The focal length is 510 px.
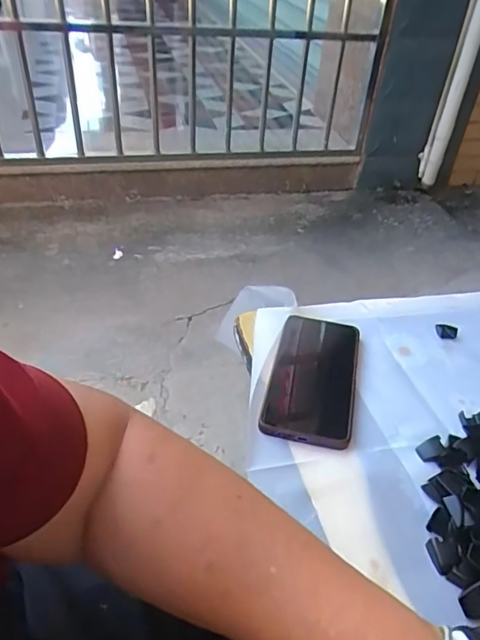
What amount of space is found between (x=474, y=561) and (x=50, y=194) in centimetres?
158.1

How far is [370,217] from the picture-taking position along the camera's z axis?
174.9 centimetres

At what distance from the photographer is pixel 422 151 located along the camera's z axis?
5.876ft

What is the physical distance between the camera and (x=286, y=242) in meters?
1.591

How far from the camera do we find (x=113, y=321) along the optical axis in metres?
1.309

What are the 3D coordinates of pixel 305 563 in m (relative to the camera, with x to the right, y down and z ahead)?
(0.033, 0.123, 0.254)

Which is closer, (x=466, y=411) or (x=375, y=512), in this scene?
(x=375, y=512)

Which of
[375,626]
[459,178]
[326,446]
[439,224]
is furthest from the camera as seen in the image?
[459,178]

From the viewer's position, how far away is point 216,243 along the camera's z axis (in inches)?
62.00

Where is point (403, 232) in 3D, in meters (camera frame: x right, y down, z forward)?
(0.550, -0.292, 1.703)

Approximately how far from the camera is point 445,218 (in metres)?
1.786

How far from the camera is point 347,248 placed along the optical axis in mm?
1632

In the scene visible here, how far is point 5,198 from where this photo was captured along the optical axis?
161.2 cm

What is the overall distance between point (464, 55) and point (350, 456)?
1.606m

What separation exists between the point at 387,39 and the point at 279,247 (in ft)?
2.281

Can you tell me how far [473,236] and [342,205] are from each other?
44.9 centimetres

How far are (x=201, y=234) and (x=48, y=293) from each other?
1.633ft

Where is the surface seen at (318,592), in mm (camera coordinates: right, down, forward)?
(38, 132, 244)

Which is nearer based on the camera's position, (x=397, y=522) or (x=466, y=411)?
(x=397, y=522)

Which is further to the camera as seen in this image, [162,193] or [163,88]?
[163,88]

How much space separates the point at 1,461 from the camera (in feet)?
0.735

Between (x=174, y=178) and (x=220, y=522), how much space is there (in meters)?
1.549

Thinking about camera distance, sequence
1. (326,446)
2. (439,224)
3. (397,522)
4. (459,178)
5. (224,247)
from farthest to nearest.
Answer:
(459,178) → (439,224) → (224,247) → (326,446) → (397,522)
